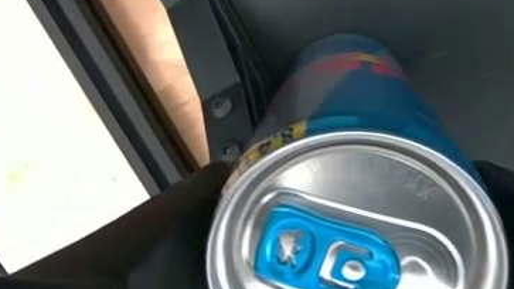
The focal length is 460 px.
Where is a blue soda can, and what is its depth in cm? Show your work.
Position in the image: (358, 252)
Opposite edges: (226, 192), (485, 194)
Size in the image = sqrt((485 - 226)^2 + (194 - 192)^2) = 259 px
Real size ≈ 4.5 cm
Distance from the camera = focal length * real size / size in the image = 460 * 4.5 / 259 = 8.0 cm
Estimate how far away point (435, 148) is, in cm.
7.7
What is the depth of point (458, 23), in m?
0.195
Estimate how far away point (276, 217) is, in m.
0.080
